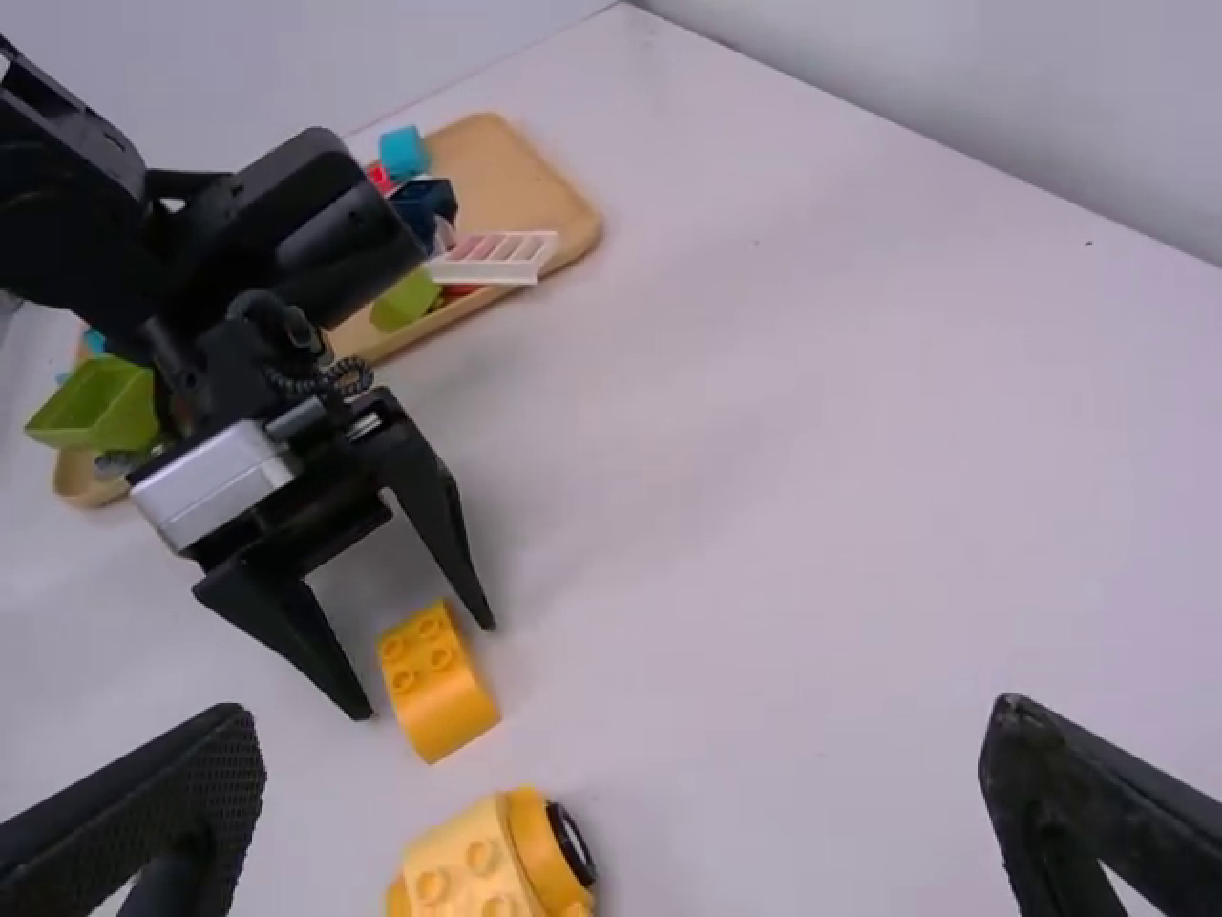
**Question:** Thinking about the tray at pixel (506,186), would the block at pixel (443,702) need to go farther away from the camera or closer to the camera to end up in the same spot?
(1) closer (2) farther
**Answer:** 2

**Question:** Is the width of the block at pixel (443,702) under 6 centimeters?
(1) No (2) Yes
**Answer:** 2

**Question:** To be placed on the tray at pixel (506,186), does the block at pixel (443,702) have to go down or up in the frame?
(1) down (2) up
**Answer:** 2

